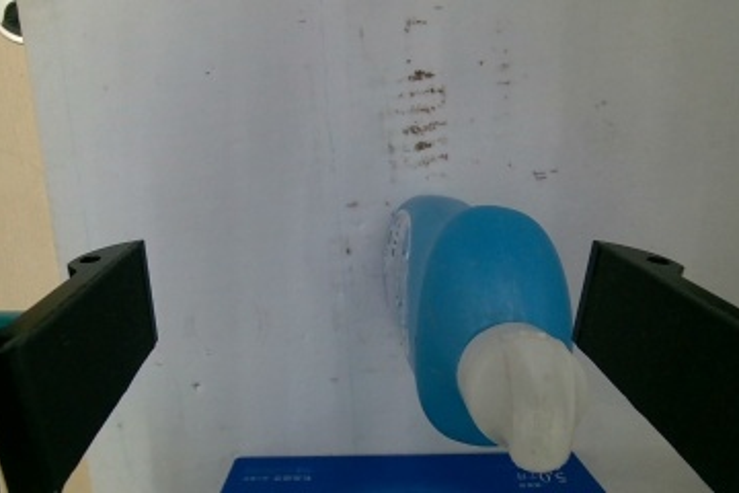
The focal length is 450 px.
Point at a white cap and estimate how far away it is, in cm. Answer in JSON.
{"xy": [522, 381], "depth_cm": 11.3}
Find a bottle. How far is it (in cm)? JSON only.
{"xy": [477, 292], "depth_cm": 13.8}
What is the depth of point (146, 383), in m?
0.33
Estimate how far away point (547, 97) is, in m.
0.29
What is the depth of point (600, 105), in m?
0.29
